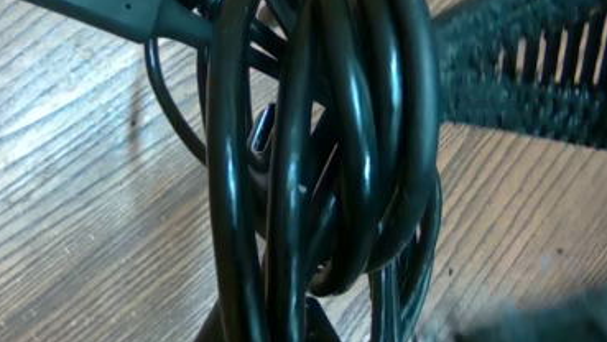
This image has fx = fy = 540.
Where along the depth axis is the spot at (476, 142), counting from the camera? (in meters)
0.342 m.
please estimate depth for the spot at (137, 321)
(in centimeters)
26.4 cm.
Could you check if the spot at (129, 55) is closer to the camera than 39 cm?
Yes.
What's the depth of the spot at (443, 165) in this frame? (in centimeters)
33.2 cm.
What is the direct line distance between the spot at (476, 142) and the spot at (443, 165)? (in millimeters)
30 mm.
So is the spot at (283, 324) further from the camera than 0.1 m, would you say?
No.
